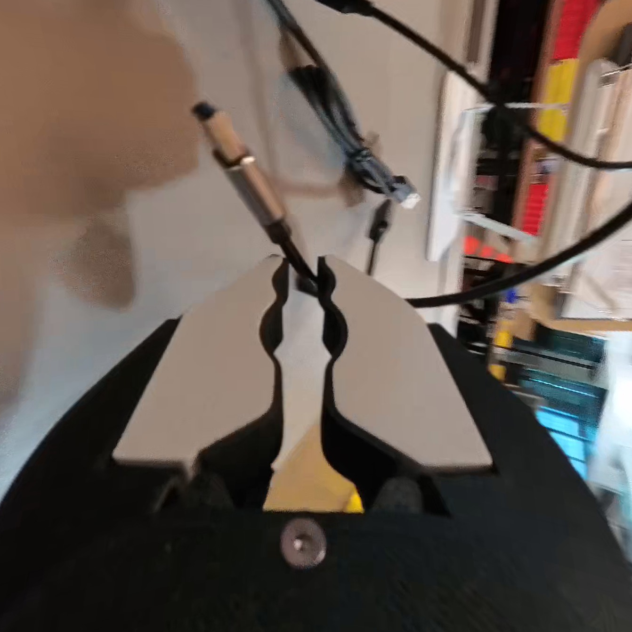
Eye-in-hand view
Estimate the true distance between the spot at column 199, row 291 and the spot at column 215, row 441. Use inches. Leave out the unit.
3.7
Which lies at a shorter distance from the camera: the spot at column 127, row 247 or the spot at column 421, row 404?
spot at column 421, row 404
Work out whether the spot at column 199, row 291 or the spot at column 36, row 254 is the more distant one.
spot at column 199, row 291
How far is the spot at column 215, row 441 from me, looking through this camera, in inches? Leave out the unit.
2.7
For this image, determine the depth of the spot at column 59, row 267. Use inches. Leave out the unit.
4.0
